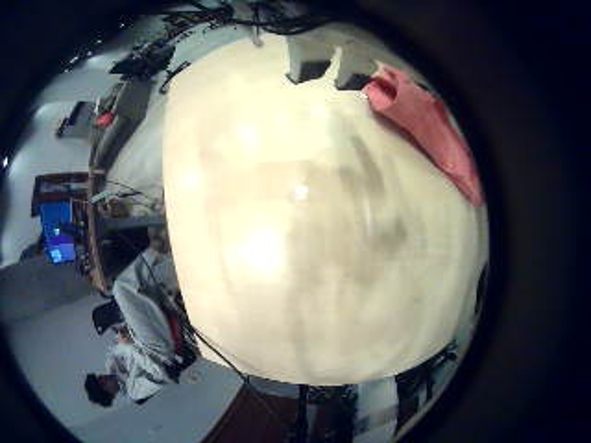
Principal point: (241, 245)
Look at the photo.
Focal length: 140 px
[INFO] Euclidean distance the surface at column 222, row 124 to the surface at column 276, row 303: 10.6 inches
[INFO] depth to the surface at column 276, row 303: 6.9 inches
[INFO] farther one between the surface at column 324, row 172 and the surface at column 222, row 124: the surface at column 222, row 124
